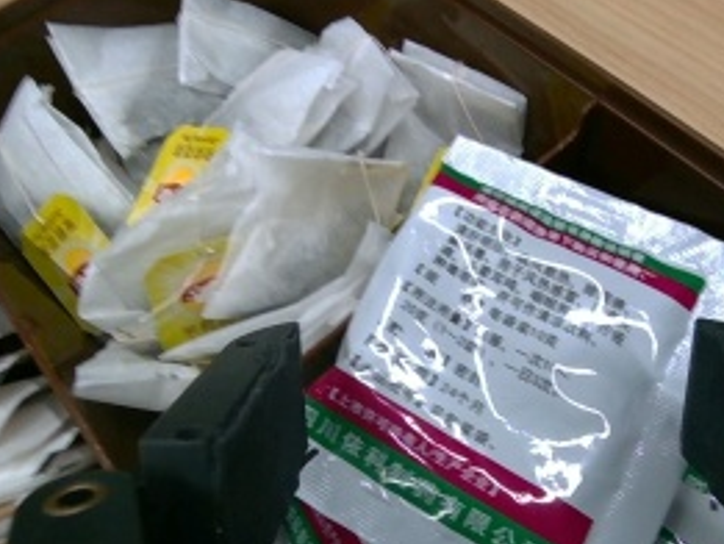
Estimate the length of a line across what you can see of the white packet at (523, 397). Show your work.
Actual size ≈ 6.5 cm
Opposite edges: (352, 322), (682, 468)
Apparent size = sqrt((682 - 352)^2 + (468 - 322)^2) = 361 px
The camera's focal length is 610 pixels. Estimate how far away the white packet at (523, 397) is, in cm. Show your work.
Distance from the camera = focal length * actual size / apparent size = 610 * 6.5 / 361 = 11.0 cm
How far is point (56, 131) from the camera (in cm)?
15.3
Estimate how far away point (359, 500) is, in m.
0.111
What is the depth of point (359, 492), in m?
0.111
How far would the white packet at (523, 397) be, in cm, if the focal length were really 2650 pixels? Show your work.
Distance from the camera = focal length * actual size / apparent size = 2650 * 6.5 / 361 = 47.7 cm
